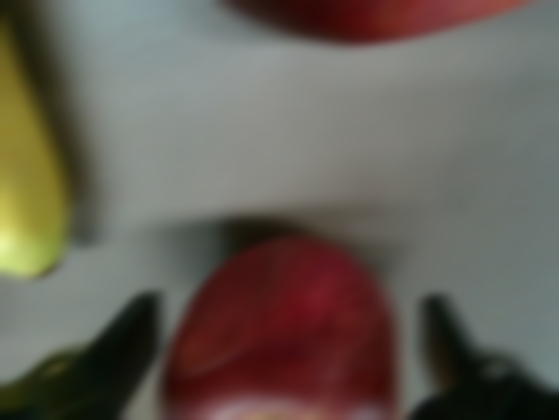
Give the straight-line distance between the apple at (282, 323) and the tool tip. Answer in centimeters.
5.7 centimetres.

